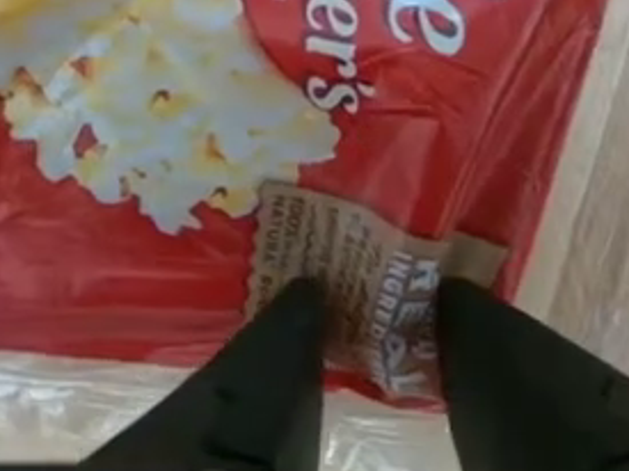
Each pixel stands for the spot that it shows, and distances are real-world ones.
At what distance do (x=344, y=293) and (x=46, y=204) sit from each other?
0.139 ft

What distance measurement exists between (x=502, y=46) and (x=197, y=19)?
4.0 cm

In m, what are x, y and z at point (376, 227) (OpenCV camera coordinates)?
(0.008, -0.001, 0.100)

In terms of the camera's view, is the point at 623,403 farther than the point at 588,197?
No

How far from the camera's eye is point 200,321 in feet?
0.345

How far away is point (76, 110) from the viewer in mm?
97

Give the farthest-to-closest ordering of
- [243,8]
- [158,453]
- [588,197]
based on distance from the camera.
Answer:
[588,197]
[243,8]
[158,453]

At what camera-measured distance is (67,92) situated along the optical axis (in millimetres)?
96

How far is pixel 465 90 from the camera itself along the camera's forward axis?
96mm

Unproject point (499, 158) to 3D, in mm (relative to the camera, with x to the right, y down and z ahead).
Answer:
(25, -10, 100)

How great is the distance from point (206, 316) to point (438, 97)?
0.143 ft

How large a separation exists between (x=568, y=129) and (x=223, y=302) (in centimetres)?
5.4

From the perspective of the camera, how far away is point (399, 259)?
0.332 ft

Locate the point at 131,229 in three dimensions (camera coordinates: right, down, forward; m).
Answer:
(-0.025, -0.001, 0.101)

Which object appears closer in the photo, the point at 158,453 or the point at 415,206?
the point at 158,453

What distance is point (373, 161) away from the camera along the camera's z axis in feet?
0.321

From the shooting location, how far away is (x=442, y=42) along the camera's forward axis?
3.74 inches

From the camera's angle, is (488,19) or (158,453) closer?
(158,453)

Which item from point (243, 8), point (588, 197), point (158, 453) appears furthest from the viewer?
point (588, 197)

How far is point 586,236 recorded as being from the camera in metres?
0.115

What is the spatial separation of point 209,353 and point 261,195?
24 mm

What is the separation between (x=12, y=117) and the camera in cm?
9.8

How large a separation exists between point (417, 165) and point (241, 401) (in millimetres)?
42
